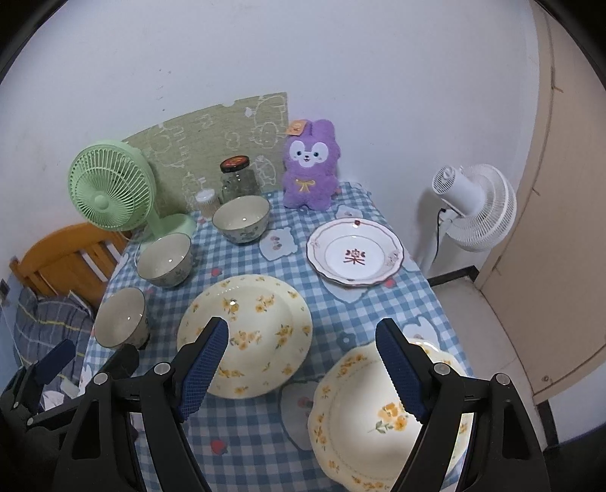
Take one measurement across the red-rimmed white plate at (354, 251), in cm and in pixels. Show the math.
Physical size ≈ 17.8 cm
Opposite edges: (306, 252), (404, 252)
Size in the image = 404 - 306 = 98 px
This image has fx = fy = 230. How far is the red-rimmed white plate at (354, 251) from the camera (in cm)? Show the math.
Distance = focal length × physical size / size in the image = 230 × 17.8 / 98 = 41.8 cm
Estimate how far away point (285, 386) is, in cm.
28.3
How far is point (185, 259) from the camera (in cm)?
38.7
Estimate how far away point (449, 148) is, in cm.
60.9
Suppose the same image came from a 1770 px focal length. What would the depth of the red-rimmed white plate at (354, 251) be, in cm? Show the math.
Distance = focal length × physical size / size in the image = 1770 × 17.8 / 98 = 321.5 cm
